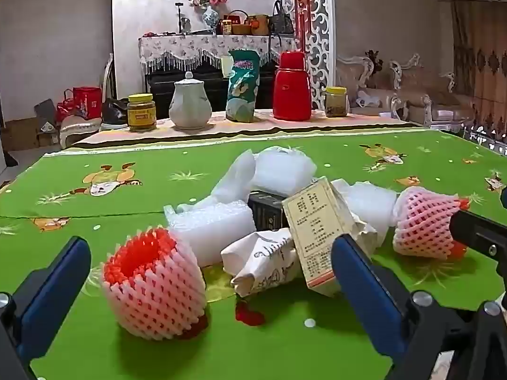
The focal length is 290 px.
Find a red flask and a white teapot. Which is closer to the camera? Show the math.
Red flask: at (291, 84), depth ~ 92.5 cm
White teapot: at (190, 104), depth ~ 82.3 cm
Depths: 82.3 < 92.5
Answer: white teapot
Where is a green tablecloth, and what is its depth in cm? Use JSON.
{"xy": [212, 375], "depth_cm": 16.4}
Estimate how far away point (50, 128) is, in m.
3.58
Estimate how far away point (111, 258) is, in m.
0.20
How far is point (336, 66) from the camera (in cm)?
321.4
